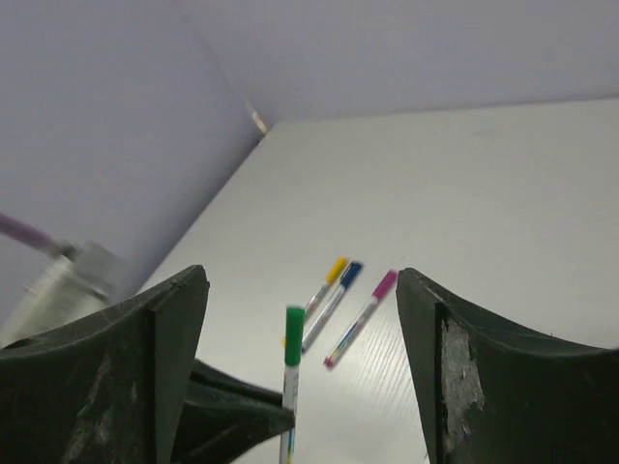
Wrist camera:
[request] Would moving the gripper 1.2 cm in its pointing direction leave it still before the green cap located at (295, 314)? (yes/no)
[reply] yes
[request] Left of the end effector or right of it, where's the green cap located at (295, 314)?
[reply] left
[request] How far must the end effector move forward until its tips are level with the pen located at (381, 290)?
[reply] 15.8 cm
[request] Compared with the jaws, is the pen located at (381, 290) on the left or the right?
[reply] right
